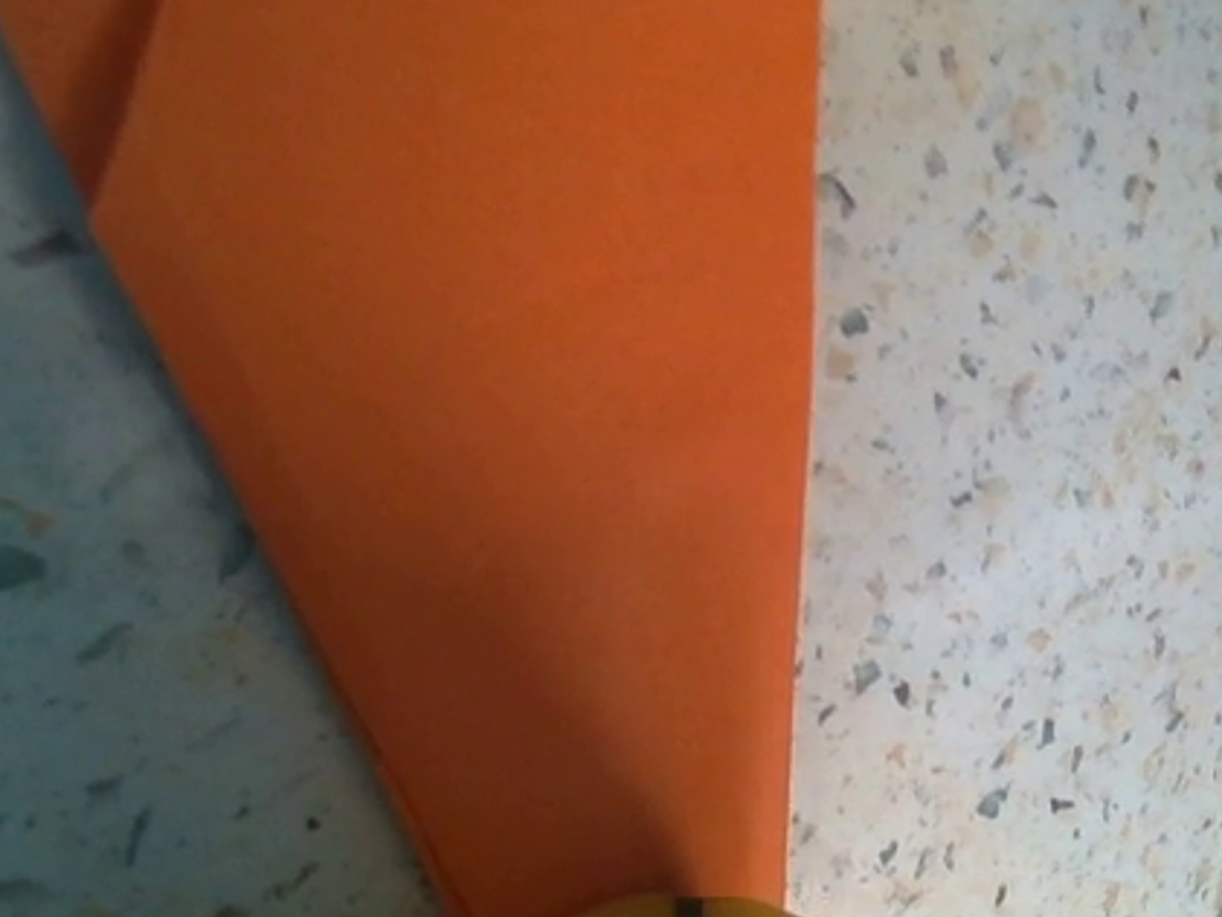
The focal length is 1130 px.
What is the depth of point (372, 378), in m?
0.07
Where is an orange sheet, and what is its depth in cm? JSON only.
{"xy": [454, 207], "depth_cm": 6.9}
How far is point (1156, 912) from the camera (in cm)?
14.2
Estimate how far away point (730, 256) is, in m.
0.08
